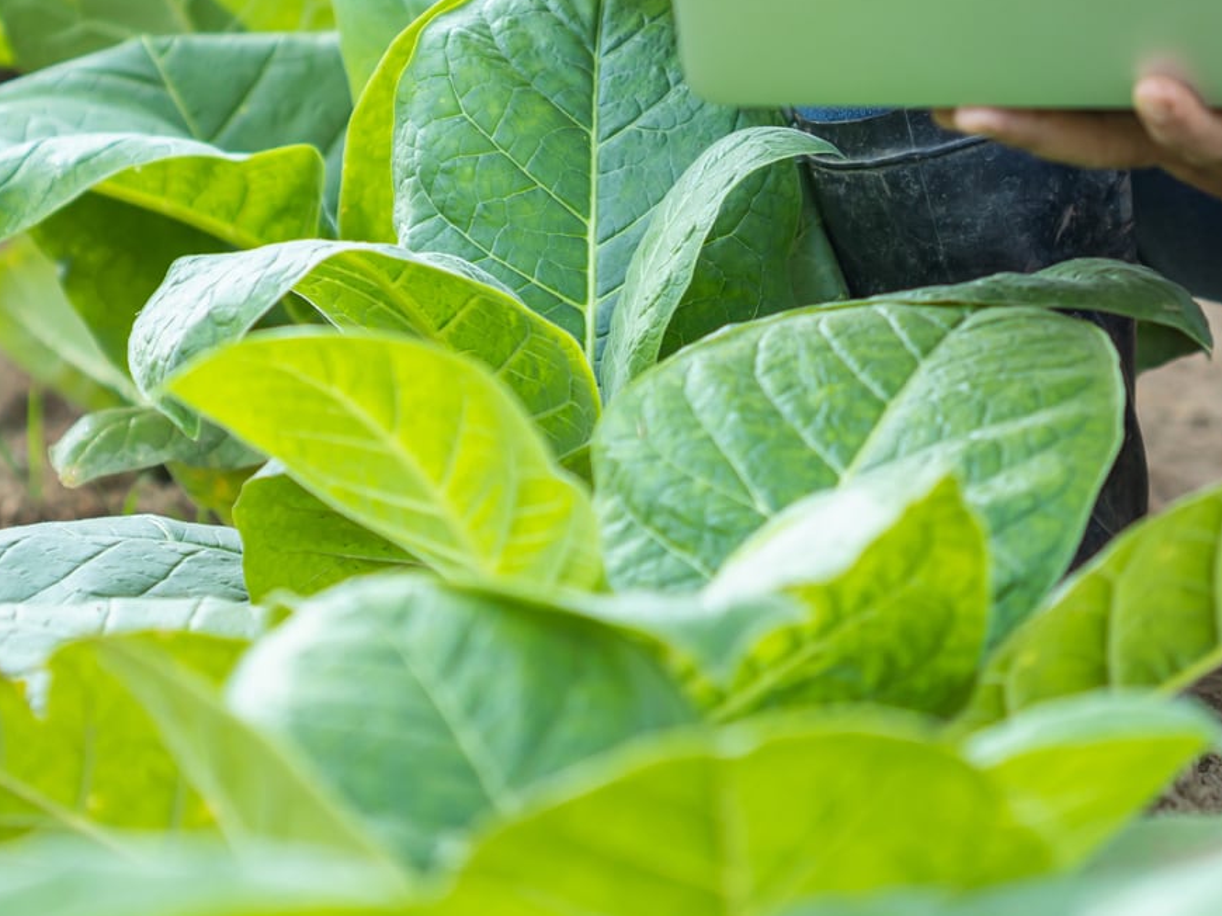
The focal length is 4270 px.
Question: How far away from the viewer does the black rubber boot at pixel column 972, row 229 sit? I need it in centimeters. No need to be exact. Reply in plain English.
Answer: The black rubber boot at pixel column 972, row 229 appears at a camera distance of 176 cm.

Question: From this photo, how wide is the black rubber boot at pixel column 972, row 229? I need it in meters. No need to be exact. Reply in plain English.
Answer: The width across the black rubber boot at pixel column 972, row 229 works out to 0.09 m.

